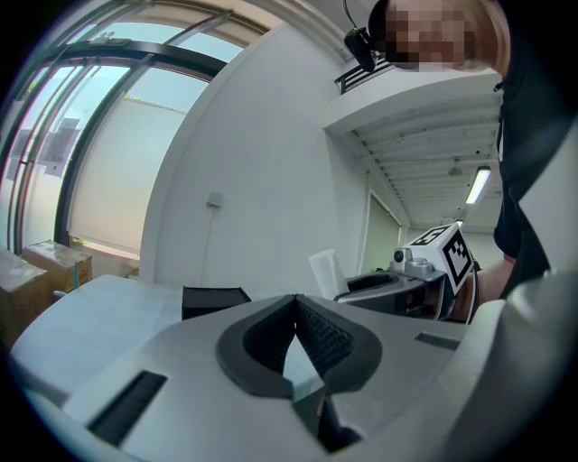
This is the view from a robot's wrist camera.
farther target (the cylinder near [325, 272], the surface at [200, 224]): the surface at [200, 224]
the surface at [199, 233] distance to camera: 737 mm
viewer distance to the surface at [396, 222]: 3582 mm
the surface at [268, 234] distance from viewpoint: 1024 mm
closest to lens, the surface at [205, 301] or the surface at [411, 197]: the surface at [205, 301]
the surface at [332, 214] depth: 1482 mm
